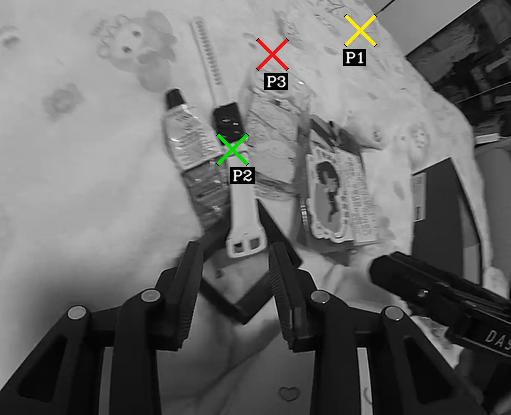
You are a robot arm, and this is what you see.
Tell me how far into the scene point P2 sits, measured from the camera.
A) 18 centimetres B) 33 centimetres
A
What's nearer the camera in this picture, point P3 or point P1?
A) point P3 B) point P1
A
